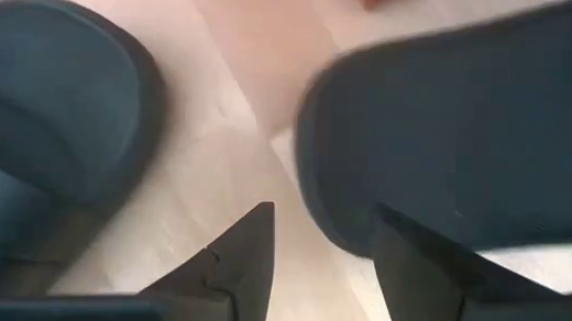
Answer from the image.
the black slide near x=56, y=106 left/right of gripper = left
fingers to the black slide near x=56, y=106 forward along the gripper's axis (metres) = 0.05
